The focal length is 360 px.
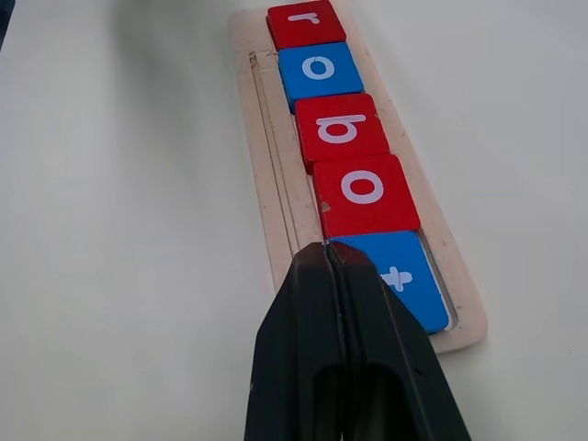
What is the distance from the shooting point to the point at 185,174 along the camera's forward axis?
0.14 m

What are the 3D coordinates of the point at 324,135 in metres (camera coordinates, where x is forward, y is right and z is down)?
(0.137, 0.014, -0.033)

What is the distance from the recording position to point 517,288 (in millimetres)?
126

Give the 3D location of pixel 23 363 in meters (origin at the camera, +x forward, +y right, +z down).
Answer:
(0.110, -0.081, 0.043)

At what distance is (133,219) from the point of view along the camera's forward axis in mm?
133

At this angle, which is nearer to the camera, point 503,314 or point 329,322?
point 329,322

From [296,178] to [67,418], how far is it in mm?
103

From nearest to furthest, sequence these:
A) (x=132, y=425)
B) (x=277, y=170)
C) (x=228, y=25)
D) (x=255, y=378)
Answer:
(x=255, y=378) < (x=132, y=425) < (x=277, y=170) < (x=228, y=25)

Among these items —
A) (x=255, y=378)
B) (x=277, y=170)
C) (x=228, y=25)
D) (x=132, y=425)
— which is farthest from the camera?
(x=228, y=25)

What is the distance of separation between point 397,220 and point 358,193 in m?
0.02

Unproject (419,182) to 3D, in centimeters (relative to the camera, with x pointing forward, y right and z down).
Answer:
(13.5, 4.9, -1.5)

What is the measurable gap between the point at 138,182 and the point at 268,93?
0.216 feet

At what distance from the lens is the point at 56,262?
0.12 m

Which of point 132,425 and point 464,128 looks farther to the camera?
point 464,128

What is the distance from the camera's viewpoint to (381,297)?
6.8 centimetres

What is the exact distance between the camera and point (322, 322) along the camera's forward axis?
2.53 inches

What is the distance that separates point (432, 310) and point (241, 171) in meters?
0.09

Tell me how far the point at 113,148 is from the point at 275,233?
0.262ft

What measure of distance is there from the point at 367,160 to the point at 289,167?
0.03m

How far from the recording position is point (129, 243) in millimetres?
129

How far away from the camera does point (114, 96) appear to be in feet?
0.53

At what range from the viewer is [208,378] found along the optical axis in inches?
4.29

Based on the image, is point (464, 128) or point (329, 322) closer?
point (329, 322)
